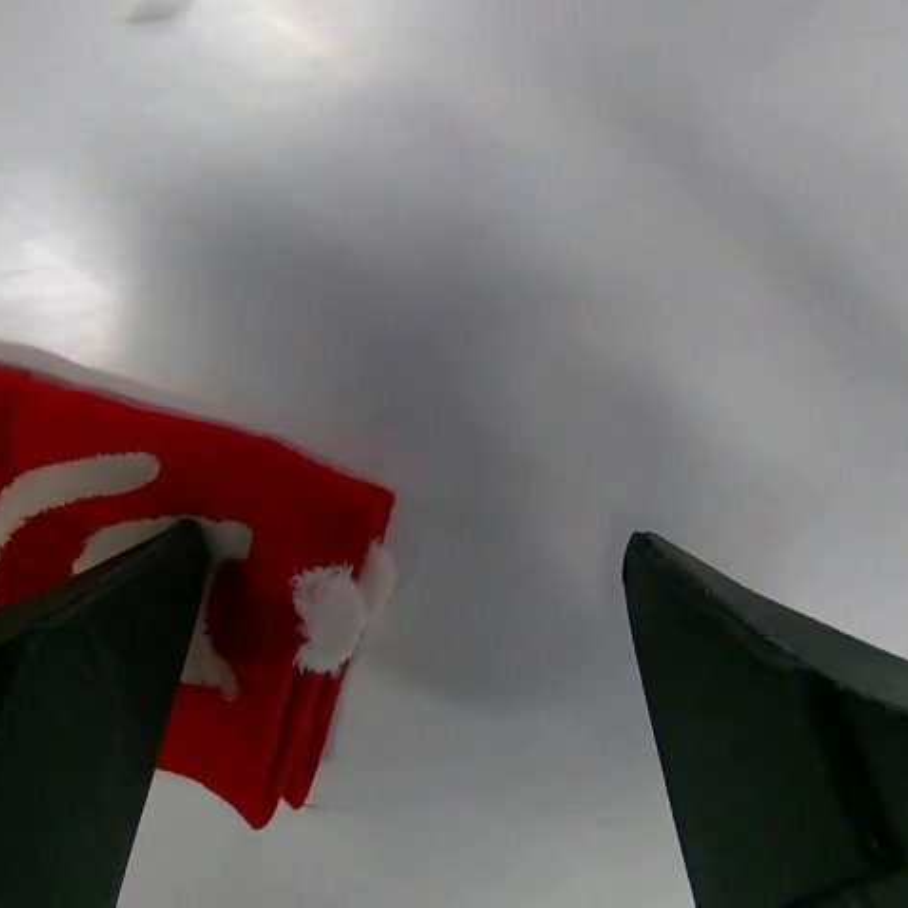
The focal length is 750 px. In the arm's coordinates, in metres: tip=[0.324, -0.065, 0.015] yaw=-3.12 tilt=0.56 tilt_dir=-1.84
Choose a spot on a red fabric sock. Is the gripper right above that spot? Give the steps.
Red fabric sock: at (12, 475)
Going straight down, the gripper lands at: (407, 527)
Error right in the picture ≈ -0.074 m
Error up in the picture ≈ 0.018 m
Picture right, in the arm's axes = (cos(yaw), sin(yaw)) = (cos(-3.12), sin(-3.12)) = (-1.000, -0.022)
Picture up, in the arm's axes = (-sin(yaw), cos(yaw)) = (0.022, -1.000)
Move = error right × picture right + error up × picture up = -0.074 × (-1.000, -0.022) + 0.018 × (0.022, -1.000) = (0.074, -0.016) m
Goal = tip + move = (0.324, -0.065) + (0.074, -0.016) = (0.398, -0.081) m
Distance to move = √(0.074² + (-0.016)²) = 0.076 m
Lined up (within 0.02 m)? 0.076 ≥ 0.02, so no
